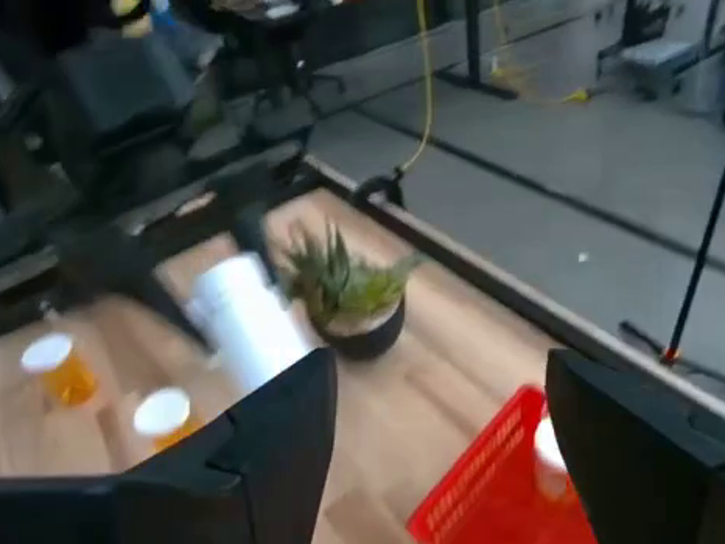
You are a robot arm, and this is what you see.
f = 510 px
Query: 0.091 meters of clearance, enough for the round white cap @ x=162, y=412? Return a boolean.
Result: True
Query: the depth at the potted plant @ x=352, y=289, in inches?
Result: 19.5 inches.
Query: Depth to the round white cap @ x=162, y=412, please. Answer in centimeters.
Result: 42.2 centimeters.
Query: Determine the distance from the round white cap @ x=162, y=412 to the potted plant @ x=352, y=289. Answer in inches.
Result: 7.8 inches.
